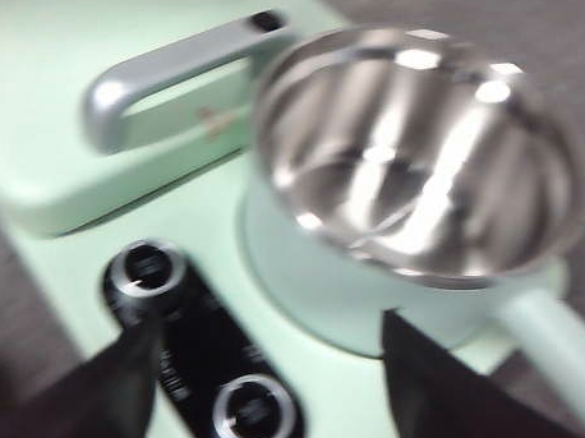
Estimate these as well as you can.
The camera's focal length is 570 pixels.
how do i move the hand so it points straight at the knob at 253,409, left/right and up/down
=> left by 0.8 centimeters / down by 10.5 centimeters
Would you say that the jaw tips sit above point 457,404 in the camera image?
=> yes
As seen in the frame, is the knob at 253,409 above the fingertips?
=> no
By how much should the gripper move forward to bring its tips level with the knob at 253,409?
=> 9.5 centimeters
